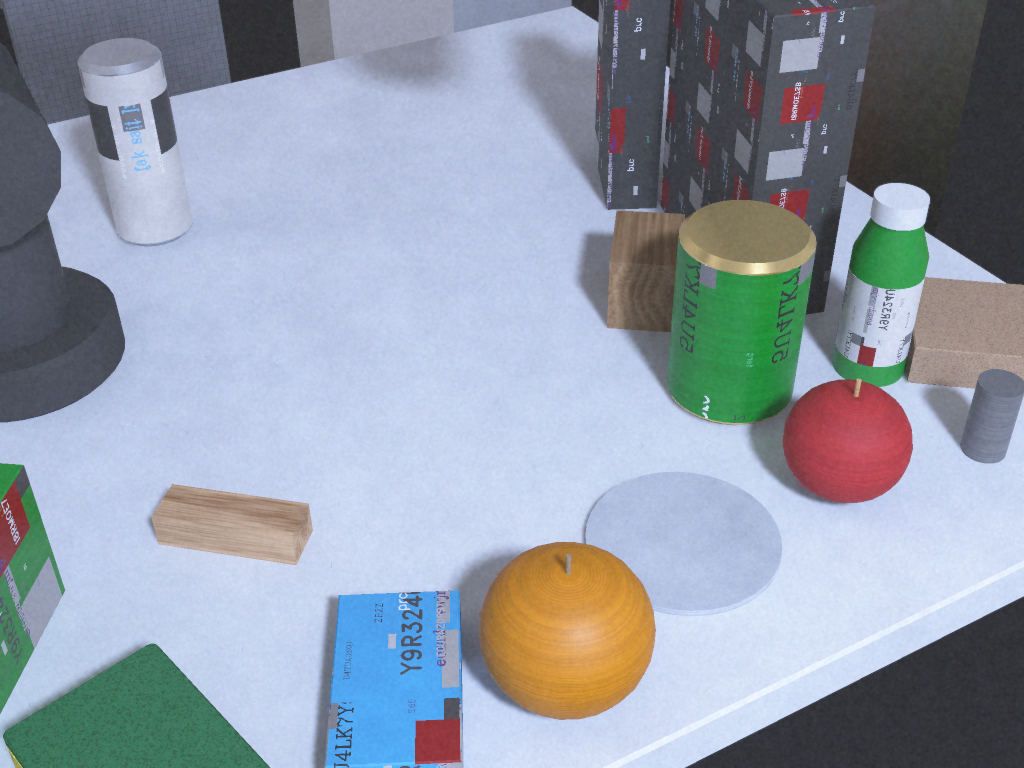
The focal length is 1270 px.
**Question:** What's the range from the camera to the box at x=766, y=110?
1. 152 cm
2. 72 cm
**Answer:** 2

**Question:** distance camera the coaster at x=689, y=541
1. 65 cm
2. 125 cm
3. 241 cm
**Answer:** 1

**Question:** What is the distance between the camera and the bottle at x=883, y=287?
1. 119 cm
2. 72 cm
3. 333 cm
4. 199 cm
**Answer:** 2

